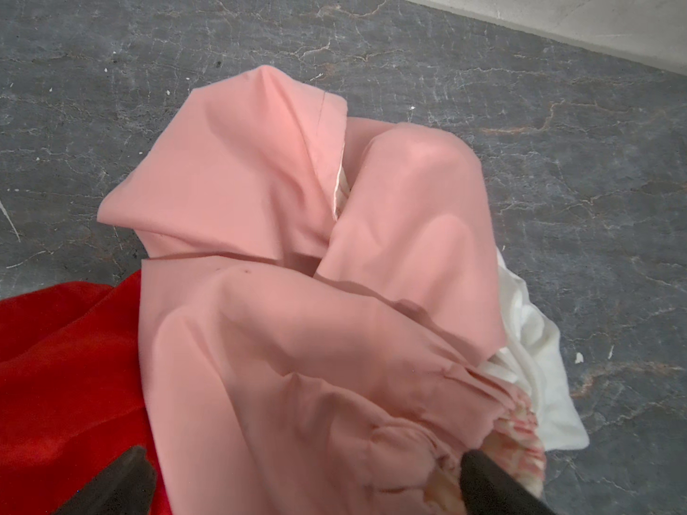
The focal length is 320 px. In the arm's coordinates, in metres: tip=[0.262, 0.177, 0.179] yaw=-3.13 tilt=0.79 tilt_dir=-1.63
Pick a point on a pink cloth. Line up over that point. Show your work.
Pink cloth: pixel (319, 330)
Where the gripper would land: (288, 420)
Offset right in the picture ~ 0.012 m
Offset up in the picture ~ 0.045 m
Picture right, in the arm's axes = (cos(yaw), sin(yaw)) = (cos(-3.13), sin(-3.13)) = (-1.000, -0.012)
Picture up, in the arm's axes = (-sin(yaw), cos(yaw)) = (0.012, -1.000)
Move = offset right * picture right + offset up * picture up = 0.012 * (-1.000, -0.012) + 0.045 * (0.012, -1.000) = (-0.011, -0.045) m
Goal = tip + move = (0.262, 0.177) + (-0.011, -0.045) = (0.251, 0.132) m
Distance to move = sqrt((-0.011)**2 + (-0.045)**2) = 0.046 m
Lined up already (within 0.02 m)? 0.046 >= 0.02, so no
